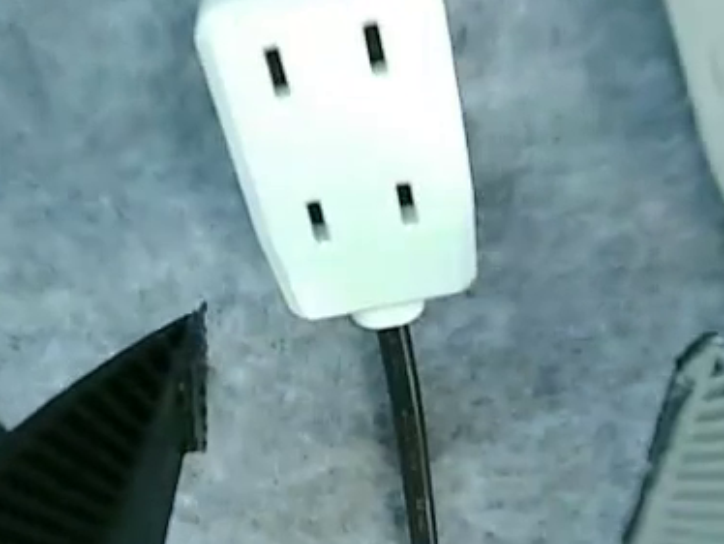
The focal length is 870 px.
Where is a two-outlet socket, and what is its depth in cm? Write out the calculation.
Pixel: (341, 124)
Opposite edges: (234, 163), (459, 106)
Apparent size = √((459 − 234)² + (163 − 106)²) = 232 px
Real size ≈ 2.6 cm
Distance from the camera = focal length × real size / apparent size = 870 × 2.6 / 232 = 9.8 cm
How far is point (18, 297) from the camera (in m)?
0.145
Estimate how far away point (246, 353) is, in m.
0.148
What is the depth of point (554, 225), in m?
0.128
